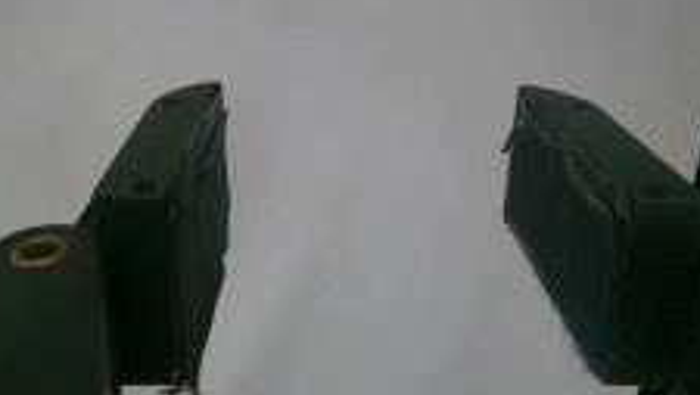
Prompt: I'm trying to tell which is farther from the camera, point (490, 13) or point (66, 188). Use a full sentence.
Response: Of point (490, 13) and point (66, 188), the one sitting further away is point (490, 13).

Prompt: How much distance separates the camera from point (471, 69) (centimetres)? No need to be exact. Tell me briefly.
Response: Measured from the camera, point (471, 69) is 23 cm away.

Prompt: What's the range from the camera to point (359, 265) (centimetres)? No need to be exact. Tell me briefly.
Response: Looking through the camera, point (359, 265) is about 19 cm away.

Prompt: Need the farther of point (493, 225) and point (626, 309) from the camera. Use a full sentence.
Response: Comparing point (493, 225) with point (626, 309), the object at greater depth is point (493, 225).

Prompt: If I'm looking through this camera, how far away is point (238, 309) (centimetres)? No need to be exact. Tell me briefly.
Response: The picture puts point (238, 309) at a depth of 18 cm.

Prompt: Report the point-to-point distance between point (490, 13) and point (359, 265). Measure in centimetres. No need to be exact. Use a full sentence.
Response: The actual distance between point (490, 13) and point (359, 265) is close to 10 cm.

